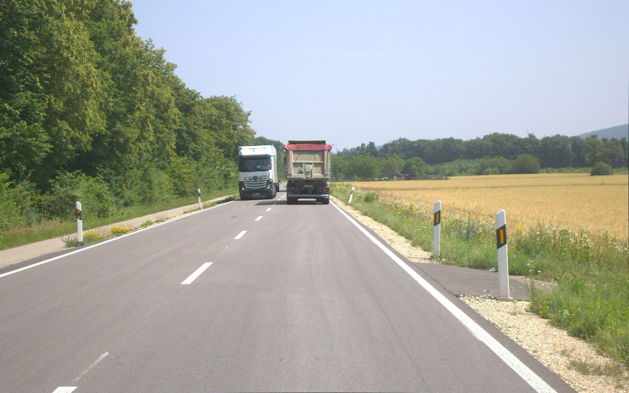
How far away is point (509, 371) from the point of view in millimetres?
8819

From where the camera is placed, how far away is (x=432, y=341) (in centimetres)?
1042

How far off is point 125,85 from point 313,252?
3899 cm

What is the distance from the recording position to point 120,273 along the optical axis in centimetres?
1843

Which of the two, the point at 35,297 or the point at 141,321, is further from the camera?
the point at 35,297

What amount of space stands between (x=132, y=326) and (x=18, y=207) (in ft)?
93.5

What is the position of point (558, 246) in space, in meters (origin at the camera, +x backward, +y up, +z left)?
(-20.13, -0.96, -4.42)

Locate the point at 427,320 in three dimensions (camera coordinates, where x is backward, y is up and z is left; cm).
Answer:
(-1206, -136, -124)

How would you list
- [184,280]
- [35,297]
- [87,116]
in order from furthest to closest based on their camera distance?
[87,116] > [184,280] > [35,297]

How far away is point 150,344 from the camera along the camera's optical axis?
10240mm

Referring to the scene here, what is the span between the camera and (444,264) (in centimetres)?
1982

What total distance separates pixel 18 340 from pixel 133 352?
1.87 meters

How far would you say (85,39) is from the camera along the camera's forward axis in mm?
46882

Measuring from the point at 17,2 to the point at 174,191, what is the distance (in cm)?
3692

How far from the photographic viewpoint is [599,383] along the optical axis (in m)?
8.65

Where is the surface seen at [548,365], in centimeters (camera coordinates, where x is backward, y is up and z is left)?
(-931, -142, -195)

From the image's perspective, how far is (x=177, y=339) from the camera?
10.5 meters

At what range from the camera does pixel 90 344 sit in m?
10.4

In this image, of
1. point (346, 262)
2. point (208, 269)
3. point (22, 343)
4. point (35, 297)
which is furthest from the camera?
point (346, 262)

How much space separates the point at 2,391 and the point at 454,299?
7.07m

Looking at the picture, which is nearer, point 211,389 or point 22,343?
point 211,389

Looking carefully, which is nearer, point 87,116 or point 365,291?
point 365,291

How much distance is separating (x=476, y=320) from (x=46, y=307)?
17.2ft
